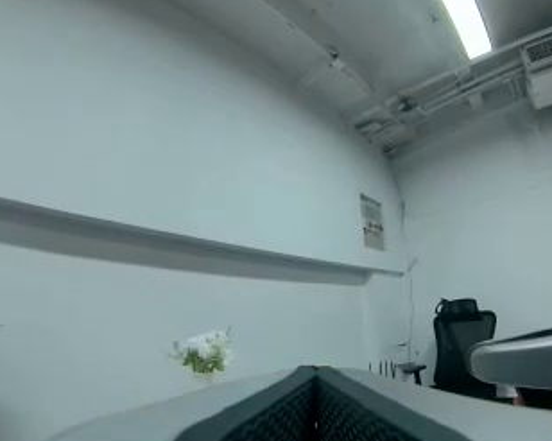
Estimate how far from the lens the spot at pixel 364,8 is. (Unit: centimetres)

172.4cm.

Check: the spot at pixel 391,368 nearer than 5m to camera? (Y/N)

Y

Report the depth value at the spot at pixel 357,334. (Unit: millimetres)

Close to 2170mm.

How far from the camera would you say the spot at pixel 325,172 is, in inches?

Depth: 87.2in.

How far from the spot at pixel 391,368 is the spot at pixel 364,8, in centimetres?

That's roughly 312.5cm.

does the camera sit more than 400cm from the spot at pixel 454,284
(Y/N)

N

